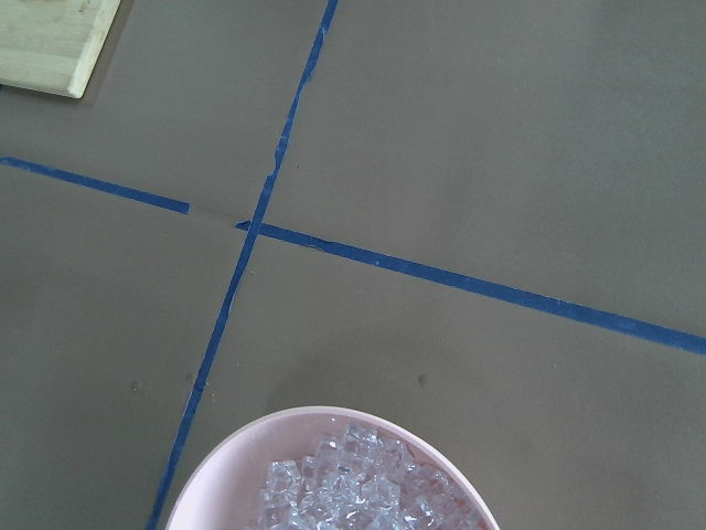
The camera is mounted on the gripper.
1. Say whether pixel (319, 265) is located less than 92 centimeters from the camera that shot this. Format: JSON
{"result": true}
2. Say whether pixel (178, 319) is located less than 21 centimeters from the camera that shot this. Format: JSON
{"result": false}
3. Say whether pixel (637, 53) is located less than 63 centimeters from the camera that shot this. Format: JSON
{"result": true}
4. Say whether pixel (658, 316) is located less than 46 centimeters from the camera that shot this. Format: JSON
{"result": true}
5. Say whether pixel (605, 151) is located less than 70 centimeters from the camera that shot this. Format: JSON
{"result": true}
